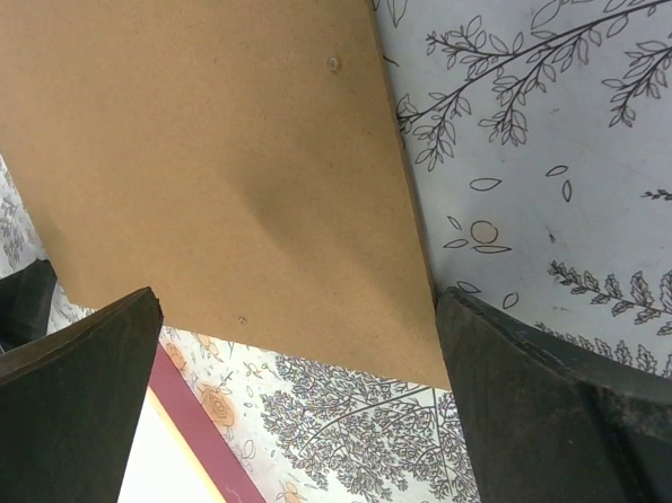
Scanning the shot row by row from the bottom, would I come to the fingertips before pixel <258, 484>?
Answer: No.
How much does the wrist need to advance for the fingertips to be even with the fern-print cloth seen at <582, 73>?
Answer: 13 millimetres ahead.
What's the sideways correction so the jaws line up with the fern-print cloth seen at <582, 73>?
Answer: From here, 62 millimetres to the right.
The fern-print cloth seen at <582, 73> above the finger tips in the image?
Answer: Yes.
